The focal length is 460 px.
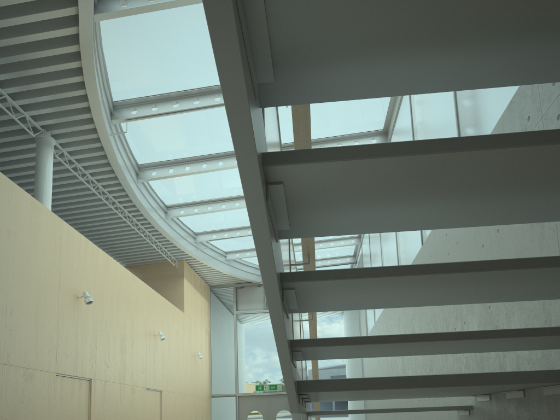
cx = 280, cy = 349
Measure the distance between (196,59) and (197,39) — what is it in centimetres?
32

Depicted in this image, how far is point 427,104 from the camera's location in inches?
213

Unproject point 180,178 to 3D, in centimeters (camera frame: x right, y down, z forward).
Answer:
(-190, -325, 883)

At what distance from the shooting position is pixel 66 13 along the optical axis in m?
4.50

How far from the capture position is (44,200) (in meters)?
6.05

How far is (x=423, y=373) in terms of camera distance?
6109 millimetres

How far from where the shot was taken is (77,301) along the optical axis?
6520mm

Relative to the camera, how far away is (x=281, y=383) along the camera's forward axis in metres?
14.4

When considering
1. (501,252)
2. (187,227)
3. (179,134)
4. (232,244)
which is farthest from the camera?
(232,244)

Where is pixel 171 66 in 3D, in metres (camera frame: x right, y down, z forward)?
(-1.39, -3.64, 5.98)

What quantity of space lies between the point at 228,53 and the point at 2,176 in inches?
208

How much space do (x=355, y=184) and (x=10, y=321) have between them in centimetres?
493

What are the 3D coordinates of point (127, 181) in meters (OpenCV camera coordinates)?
(-2.54, -2.78, 7.71)

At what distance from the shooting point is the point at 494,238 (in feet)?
11.6

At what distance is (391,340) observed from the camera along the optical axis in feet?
6.67

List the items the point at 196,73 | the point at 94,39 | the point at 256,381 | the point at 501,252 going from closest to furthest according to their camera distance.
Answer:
the point at 501,252 → the point at 94,39 → the point at 196,73 → the point at 256,381

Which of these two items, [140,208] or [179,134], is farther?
[140,208]

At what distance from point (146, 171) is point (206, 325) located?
643 centimetres

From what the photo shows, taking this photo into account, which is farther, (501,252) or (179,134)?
(179,134)

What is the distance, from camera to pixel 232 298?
14936 millimetres

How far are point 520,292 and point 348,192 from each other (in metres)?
0.97

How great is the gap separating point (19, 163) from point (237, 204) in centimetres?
447

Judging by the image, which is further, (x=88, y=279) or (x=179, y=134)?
(x=179, y=134)
